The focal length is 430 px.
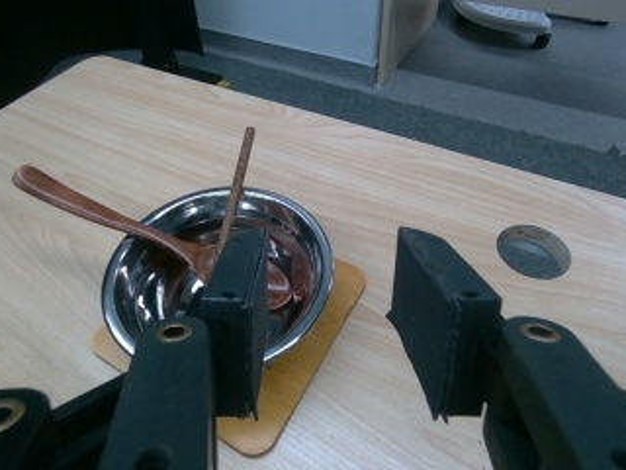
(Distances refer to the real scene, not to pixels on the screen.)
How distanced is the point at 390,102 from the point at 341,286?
129.3 centimetres

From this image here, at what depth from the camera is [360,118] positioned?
141.0cm

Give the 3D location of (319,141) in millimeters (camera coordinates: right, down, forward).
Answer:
(6, -88, 402)

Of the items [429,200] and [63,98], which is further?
[63,98]

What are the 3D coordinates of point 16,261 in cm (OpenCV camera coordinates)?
(-23.0, 2.1, 31.9)

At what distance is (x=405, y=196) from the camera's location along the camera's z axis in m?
0.35

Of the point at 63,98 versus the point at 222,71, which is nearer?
the point at 63,98

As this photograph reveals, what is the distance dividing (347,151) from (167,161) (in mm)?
167

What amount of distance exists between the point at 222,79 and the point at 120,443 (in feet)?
5.58

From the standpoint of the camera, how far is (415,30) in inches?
65.29

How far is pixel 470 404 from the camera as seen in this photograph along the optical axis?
7.7 cm

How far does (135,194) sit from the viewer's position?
1.190 ft

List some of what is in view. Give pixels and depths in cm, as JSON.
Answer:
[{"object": "chopstick", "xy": [235, 185], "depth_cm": 28.3}, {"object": "bowl", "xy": [145, 284], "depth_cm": 26.2}]

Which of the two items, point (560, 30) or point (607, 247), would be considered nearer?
point (607, 247)

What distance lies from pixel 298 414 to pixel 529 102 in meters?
1.50

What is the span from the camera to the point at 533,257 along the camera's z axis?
309mm

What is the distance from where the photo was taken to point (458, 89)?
1.50 metres

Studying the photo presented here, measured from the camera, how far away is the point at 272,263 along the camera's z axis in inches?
11.23
